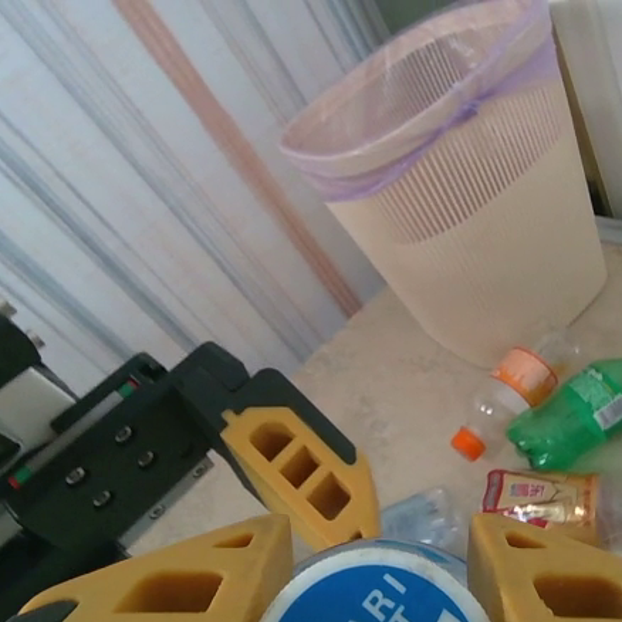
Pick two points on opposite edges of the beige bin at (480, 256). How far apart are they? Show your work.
Actual span ≈ 37.1 cm
Opposite edges: (387, 43), (592, 300)
Apparent span = √((592 - 387)² + (300 - 43)²) = 329 px
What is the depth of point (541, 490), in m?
0.43
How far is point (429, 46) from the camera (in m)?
0.62
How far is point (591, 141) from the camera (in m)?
0.73
